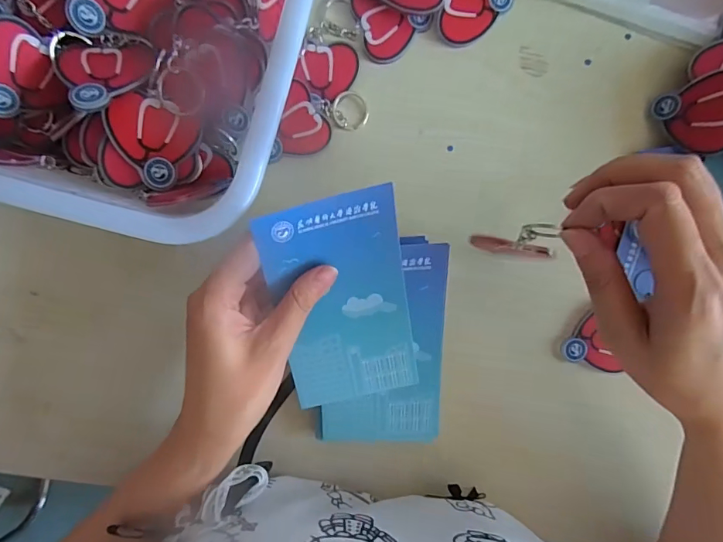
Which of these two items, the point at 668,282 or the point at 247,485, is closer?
the point at 668,282

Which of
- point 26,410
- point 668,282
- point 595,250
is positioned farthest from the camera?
point 26,410

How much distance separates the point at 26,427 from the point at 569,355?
0.39 metres

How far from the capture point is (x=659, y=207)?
18.7 centimetres

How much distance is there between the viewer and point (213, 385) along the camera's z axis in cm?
22.2

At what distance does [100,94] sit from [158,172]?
4.7cm

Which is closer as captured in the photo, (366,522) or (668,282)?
(668,282)

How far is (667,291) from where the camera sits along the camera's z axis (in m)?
0.19

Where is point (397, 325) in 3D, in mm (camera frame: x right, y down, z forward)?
(22, 35, 278)

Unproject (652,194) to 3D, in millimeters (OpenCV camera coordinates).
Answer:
(120, -31, 190)

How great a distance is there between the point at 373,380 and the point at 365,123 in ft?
0.58

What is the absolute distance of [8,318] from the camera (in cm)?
30.1

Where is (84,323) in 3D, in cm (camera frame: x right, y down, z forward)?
(-20.2, 3.9, 31.0)

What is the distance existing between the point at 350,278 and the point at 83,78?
0.18m

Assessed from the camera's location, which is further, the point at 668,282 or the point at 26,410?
the point at 26,410

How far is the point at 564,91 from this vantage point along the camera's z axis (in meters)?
0.33

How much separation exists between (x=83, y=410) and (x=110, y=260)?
0.363ft

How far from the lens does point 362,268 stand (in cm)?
26.1

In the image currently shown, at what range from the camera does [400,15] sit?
1.030 feet

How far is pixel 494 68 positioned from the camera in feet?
1.06

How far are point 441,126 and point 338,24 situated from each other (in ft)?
0.32

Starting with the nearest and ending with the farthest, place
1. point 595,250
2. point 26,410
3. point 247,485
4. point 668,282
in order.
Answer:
point 668,282 < point 595,250 < point 247,485 < point 26,410

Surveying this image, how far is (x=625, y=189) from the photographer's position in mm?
198
